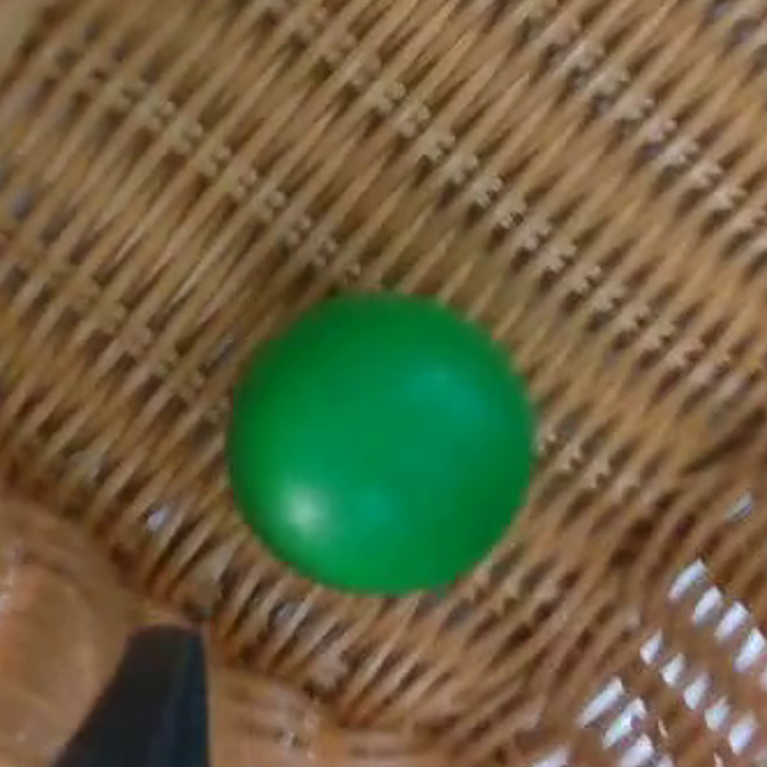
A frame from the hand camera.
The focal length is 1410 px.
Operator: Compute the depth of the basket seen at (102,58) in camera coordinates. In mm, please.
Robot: 217 mm.
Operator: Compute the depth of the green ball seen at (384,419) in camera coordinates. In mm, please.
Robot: 203 mm.
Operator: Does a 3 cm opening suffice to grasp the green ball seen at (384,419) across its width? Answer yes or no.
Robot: No.
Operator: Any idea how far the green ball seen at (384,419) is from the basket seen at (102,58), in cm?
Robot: 7.0 cm.
